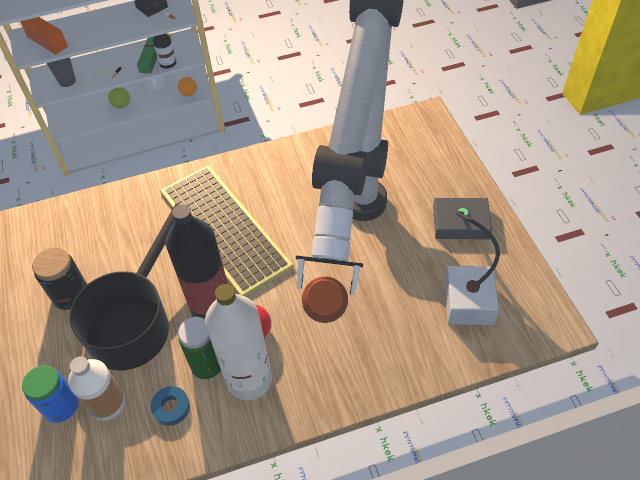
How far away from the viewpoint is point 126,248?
1.50 m

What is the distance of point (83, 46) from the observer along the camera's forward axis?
2245mm

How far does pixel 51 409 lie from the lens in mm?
1220

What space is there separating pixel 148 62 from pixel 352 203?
4.729 feet

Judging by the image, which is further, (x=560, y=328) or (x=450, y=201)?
(x=450, y=201)

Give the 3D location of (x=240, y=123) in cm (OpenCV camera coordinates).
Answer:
(-31.6, -46.3, 273.1)

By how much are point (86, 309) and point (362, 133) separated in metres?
0.65

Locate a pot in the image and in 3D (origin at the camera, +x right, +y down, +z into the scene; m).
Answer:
(123, 314), at (-0.400, 0.152, 1.399)

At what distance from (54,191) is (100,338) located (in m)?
1.36

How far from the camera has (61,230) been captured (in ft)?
5.05

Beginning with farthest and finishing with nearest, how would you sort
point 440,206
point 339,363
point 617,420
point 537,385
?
point 537,385 > point 440,206 > point 339,363 > point 617,420

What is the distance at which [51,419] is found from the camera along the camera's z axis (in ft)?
4.11

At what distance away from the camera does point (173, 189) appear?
5.173ft

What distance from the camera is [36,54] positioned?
2.23 meters

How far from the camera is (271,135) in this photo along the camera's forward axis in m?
2.69

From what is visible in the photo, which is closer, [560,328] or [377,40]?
[377,40]

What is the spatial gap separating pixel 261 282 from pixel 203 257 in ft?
0.78

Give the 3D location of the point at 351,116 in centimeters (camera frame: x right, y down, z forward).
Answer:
(5.5, -21.7, 120.6)

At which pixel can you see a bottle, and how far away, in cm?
(95,388), 117.9 cm
